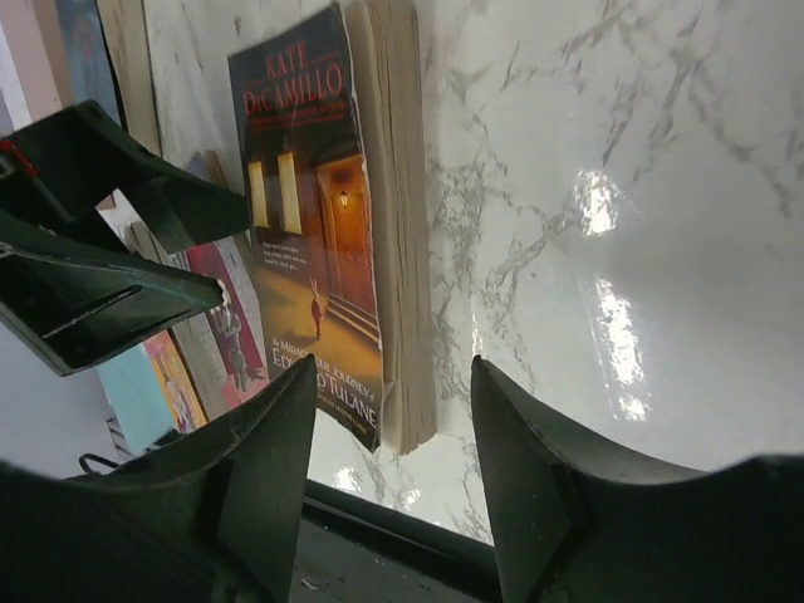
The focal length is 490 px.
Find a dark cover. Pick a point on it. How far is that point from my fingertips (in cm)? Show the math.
Where the fingertips would meet: pixel (393, 371), depth ≈ 14.9 cm
Dark cover: pixel (292, 81), depth ≈ 22.7 cm
Ahead = object depth - fingertip depth = 22.7 - 14.9 = 7.8 cm
Right of the fingertips ≈ -4.8 cm
Down from the fingertips ≈ -12.4 cm
Distance = √(ahead² + right² + down²) = √(7.8² + (-4.8)² + (-12.4)²) = 15.4 cm
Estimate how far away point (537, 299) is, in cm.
19.3
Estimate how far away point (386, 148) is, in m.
0.196
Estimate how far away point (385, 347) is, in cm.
22.1
